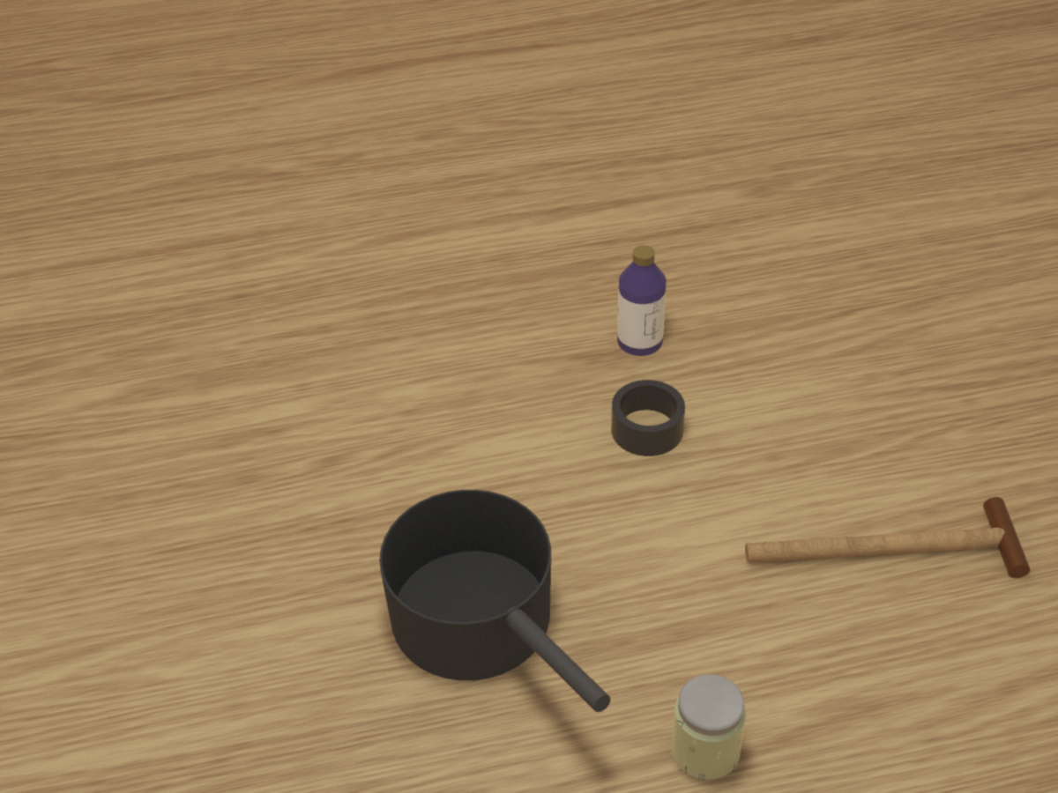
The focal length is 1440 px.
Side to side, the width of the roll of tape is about 0.10 m.
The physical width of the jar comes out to 0.07 m.
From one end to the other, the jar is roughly 0.12 m.
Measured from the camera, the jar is 1.51 m away.
